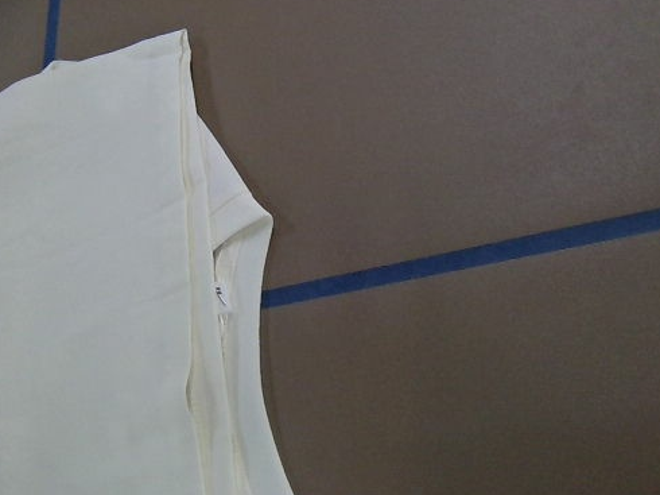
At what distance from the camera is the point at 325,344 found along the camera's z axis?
11.90 inches

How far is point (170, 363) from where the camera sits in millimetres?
320

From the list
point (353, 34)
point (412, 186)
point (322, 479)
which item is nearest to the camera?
point (322, 479)

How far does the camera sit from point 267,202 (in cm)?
34.4

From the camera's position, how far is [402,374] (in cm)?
28.5

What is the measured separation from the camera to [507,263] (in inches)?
11.33

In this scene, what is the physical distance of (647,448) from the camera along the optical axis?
9.53 inches

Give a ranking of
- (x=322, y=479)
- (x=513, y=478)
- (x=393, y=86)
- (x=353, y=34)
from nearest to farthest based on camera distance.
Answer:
(x=513, y=478)
(x=322, y=479)
(x=393, y=86)
(x=353, y=34)

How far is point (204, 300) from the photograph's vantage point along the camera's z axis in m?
0.327

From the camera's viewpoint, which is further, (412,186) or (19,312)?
(19,312)

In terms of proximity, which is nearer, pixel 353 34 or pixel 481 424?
pixel 481 424

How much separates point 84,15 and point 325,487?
1.215ft

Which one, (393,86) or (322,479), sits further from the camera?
(393,86)

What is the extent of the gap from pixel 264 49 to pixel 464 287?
0.198 meters

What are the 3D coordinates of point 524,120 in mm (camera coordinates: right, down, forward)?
(97, -63, 312)

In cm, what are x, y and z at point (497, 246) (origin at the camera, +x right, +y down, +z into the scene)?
(7.9, -0.1, 29.2)

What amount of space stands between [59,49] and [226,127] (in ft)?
0.547

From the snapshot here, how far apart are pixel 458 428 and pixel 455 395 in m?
0.014

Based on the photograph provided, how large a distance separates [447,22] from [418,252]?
137mm

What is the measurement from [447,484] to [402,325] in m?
0.073

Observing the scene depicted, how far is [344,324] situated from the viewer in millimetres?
303

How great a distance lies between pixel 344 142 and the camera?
0.342 meters

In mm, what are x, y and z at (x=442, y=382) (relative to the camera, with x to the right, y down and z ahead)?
(50, 61, 277)
